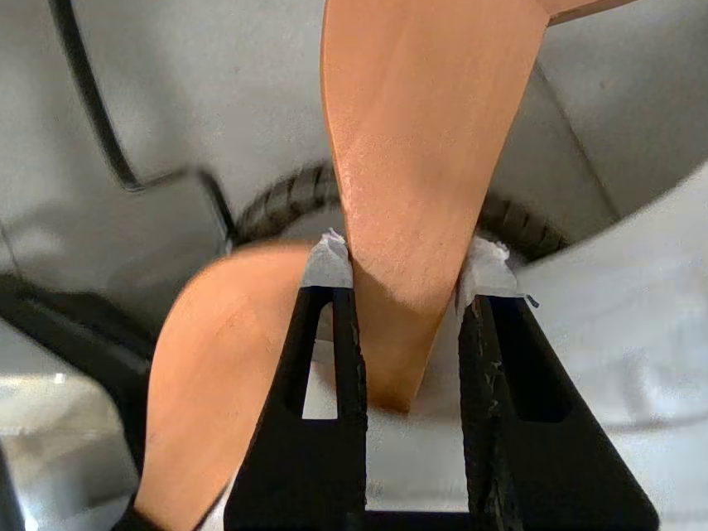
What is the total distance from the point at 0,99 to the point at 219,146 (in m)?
0.332

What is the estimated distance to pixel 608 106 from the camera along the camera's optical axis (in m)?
0.431

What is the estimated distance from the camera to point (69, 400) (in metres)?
0.319

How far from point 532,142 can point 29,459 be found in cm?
43.5

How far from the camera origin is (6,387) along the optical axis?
33.1cm

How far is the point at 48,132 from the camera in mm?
657

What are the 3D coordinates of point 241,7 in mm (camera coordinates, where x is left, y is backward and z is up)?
(118, -562, 270)

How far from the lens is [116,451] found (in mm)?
309

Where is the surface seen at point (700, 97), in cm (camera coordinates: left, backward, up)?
(-26.9, -41.0, 13.1)

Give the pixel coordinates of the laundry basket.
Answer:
(291, 195)

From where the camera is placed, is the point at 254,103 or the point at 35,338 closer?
the point at 35,338

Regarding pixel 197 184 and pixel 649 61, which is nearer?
pixel 649 61

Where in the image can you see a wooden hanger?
(416,140)

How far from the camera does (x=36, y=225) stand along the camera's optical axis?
0.667 metres

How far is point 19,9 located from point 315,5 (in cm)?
40.6

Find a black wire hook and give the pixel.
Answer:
(93, 115)

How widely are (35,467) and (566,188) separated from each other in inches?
17.13

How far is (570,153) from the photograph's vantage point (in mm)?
441

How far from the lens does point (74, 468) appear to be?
31.8 cm
